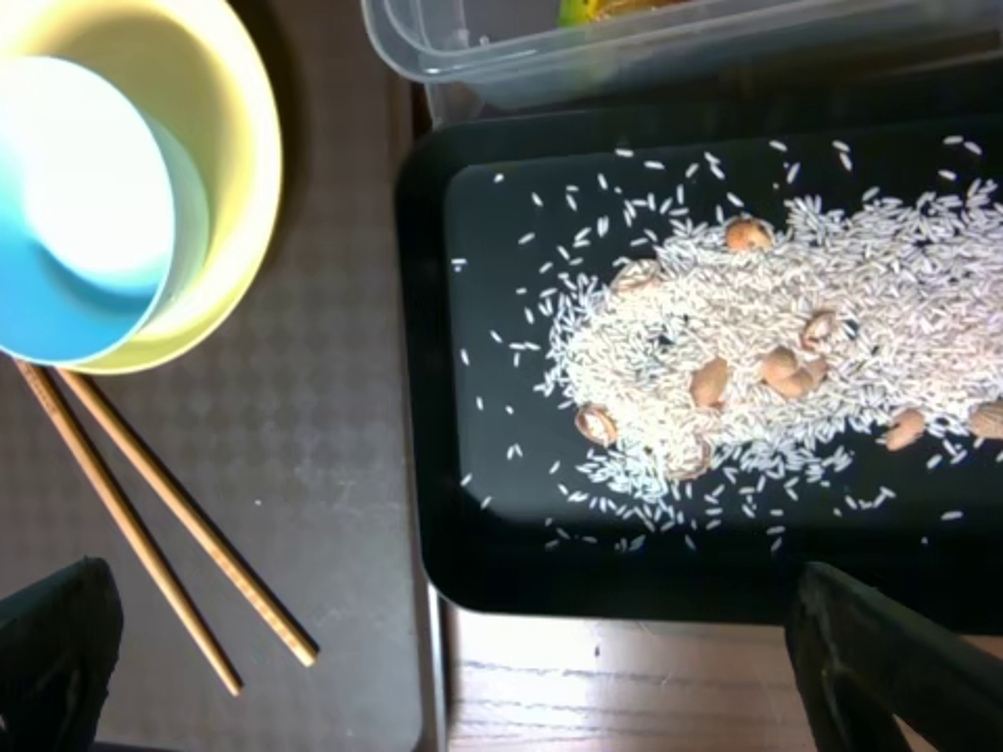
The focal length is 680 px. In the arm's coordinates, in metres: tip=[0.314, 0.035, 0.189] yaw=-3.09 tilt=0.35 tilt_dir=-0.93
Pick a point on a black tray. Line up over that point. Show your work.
Black tray: pixel (949, 575)
Going straight down, the gripper lands at: (540, 392)
Offset right in the picture ≈ 0.162 m
Offset up in the picture ≈ -0.065 m
Picture right, in the arm's axes = (cos(yaw), sin(yaw)) = (cos(-3.09), sin(-3.09)) = (-0.999, -0.052)
Picture up, in the arm's axes = (-sin(yaw), cos(yaw)) = (0.052, -0.999)
Move = offset right × picture right + offset up × picture up = 0.162 × (-0.999, -0.052) + (-0.065) × (0.052, -0.999) = (-0.165, 0.057) m
Goal = tip + move = (0.314, 0.035) + (-0.165, 0.057) = (0.149, 0.092) m
Distance to move = √((-0.165)² + 0.057²) = 0.175 m
Already lined up (within 0.02 m)? 0.175 ≥ 0.02, so no
